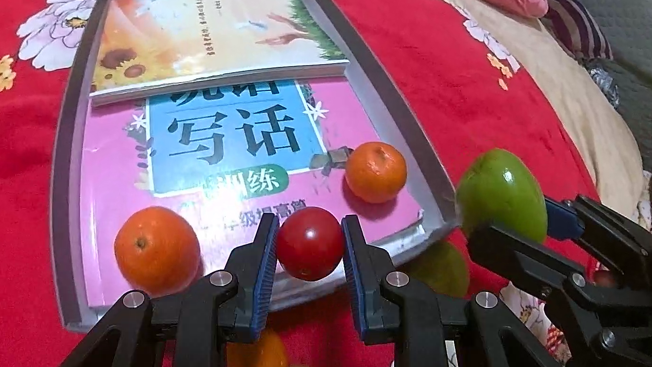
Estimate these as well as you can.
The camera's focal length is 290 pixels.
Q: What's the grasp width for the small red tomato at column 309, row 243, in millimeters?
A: roughly 28mm
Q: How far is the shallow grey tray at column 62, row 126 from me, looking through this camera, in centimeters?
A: roughly 12.1cm
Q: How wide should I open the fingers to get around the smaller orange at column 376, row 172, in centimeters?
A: roughly 3.7cm
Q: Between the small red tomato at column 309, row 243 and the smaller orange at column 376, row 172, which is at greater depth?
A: the smaller orange
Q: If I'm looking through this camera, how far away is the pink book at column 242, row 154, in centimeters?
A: roughly 17.6cm
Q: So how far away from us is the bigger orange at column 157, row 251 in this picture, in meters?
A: roughly 0.098m
